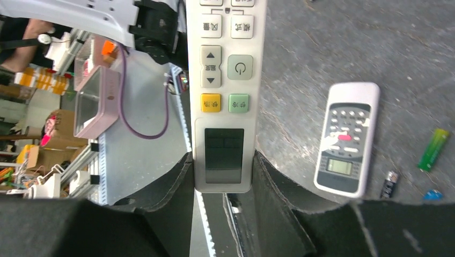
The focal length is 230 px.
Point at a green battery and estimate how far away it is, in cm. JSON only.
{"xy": [433, 149], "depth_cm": 22.2}
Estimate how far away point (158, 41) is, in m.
0.383
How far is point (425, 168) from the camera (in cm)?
22.3
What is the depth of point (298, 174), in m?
0.310
